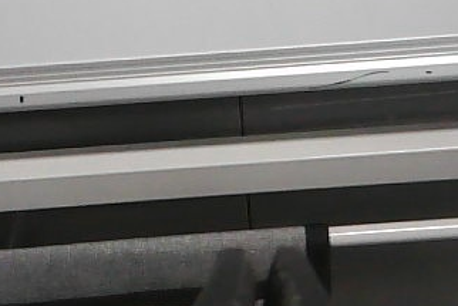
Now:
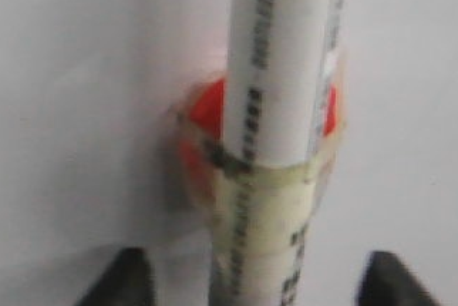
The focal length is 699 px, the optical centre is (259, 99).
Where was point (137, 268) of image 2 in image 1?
on the gripper
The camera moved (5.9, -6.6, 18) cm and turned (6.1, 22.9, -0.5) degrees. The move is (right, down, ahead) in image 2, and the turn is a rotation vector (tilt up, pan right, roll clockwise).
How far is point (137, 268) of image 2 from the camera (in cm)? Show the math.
Match in image 1: it moves with the camera, so can't triangulate
Depth ≈ 10.1 cm
